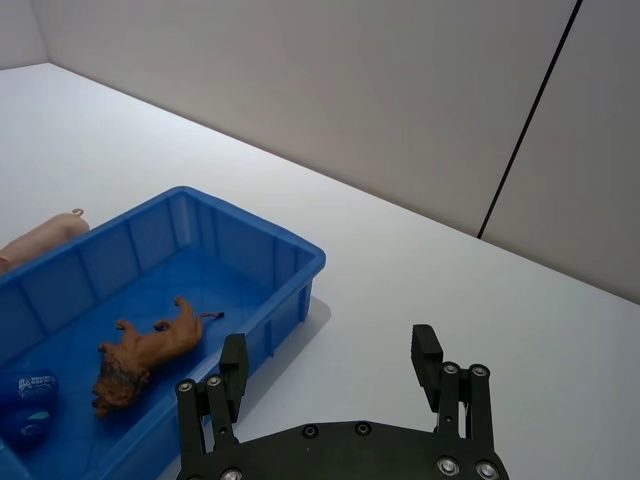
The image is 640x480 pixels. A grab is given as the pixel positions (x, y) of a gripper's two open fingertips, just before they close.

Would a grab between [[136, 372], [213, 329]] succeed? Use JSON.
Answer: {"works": false, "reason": "finger_hits_object"}

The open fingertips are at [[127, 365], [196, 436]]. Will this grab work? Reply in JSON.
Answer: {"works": false, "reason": "finger_hits_object"}

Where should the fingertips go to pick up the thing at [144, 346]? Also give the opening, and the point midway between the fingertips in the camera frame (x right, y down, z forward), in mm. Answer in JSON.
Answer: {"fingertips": [[110, 326], [176, 381]], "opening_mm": 83, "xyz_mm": [-141, 90, 314]}

